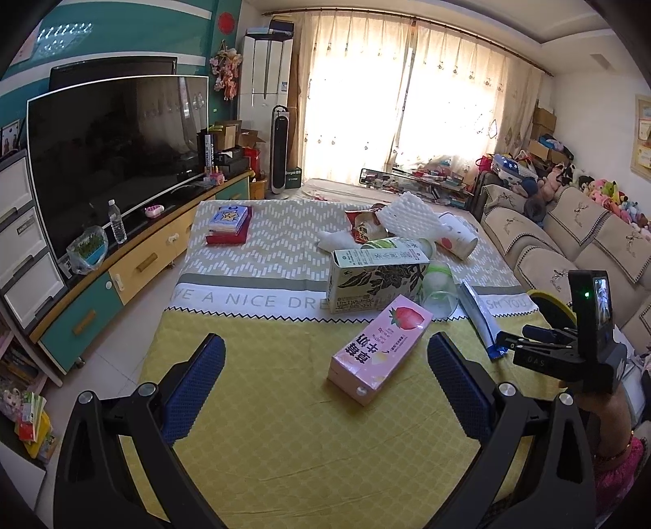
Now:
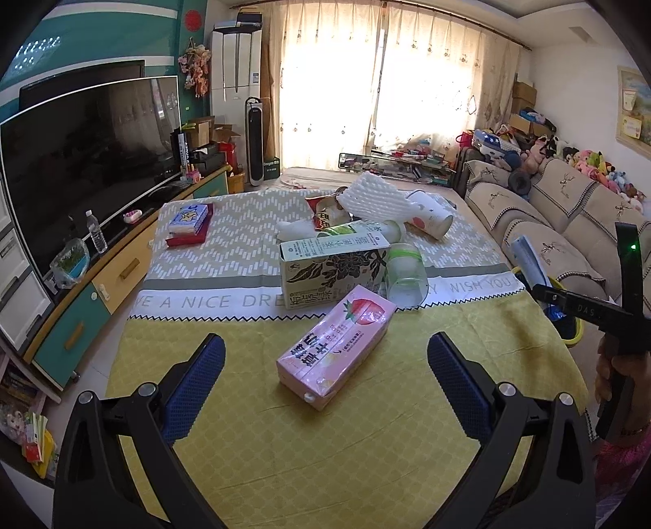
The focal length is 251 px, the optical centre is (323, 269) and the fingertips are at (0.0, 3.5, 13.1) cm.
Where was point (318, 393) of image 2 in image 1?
[371, 387]
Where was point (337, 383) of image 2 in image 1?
[385, 379]
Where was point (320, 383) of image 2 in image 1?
[373, 378]
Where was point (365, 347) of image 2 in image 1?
[408, 349]
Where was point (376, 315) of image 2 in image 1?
[418, 322]
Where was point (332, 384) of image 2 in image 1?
[382, 380]
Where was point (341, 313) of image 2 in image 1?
[387, 318]
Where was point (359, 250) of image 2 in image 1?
[404, 263]
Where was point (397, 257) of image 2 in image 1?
[432, 272]
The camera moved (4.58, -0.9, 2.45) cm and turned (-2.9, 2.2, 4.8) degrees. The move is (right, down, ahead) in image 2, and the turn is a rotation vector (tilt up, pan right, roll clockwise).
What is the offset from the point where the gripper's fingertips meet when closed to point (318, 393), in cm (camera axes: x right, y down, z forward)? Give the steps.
In image 1: (371, 387)
Lens distortion: too large to triangulate
Depth by eye ≈ 18.0 cm
Right of the camera ≈ -0.4 cm
Down from the camera ≈ 9.7 cm
Offset = (right, down, depth) − fingertips = (-0.4, 9.7, 18.0) − (0.0, 3.5, 13.1) = (-0.4, 6.2, 4.9) cm
Would closing now pinch that exact spot? no
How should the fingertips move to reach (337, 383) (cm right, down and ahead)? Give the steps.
In image 1: (385, 379)
Lens distortion: too large to triangulate
Depth by eye ≈ 19.1 cm
Right of the camera ≈ 1.1 cm
Down from the camera ≈ 9.3 cm
Offset = (right, down, depth) − fingertips = (1.1, 9.3, 19.1) − (0.0, 3.5, 13.1) = (1.1, 5.8, 6.0) cm
Would closing now pinch that exact spot? no
